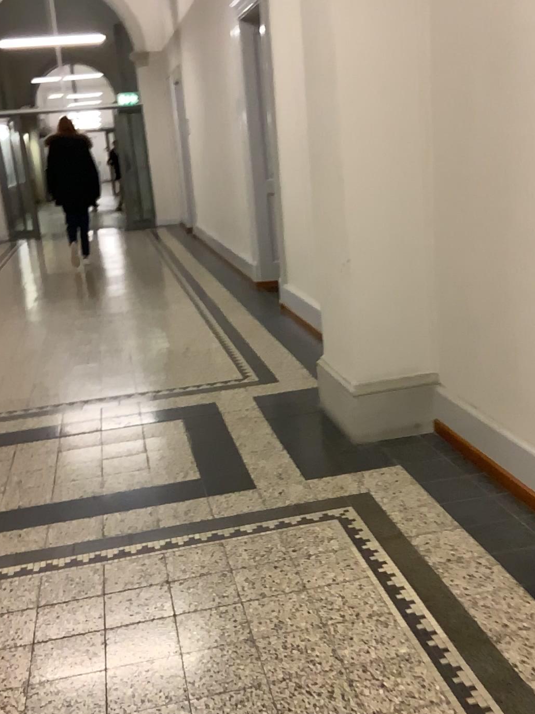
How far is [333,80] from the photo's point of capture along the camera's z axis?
11.1 ft

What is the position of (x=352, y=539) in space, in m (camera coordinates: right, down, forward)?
(0.29, 0.62, 2.80)

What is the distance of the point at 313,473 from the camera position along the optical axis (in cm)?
336

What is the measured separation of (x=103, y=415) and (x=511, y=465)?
2114 mm

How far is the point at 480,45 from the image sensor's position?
291 cm

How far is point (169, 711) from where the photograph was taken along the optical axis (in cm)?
202

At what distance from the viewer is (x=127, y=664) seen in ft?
7.30

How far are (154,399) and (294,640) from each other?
2.31 m

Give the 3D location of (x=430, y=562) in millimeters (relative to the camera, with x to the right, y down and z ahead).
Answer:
(511, 644, 2585)

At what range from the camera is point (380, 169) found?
3426mm

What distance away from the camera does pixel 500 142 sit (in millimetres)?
2857

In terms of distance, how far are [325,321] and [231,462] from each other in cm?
73

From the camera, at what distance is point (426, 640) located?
2.18 meters

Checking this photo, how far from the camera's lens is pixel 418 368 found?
3.73 meters

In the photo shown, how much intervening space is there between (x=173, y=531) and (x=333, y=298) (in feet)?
4.02

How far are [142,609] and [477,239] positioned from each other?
180 cm

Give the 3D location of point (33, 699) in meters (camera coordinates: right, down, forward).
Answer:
(-0.59, 0.87, 2.12)
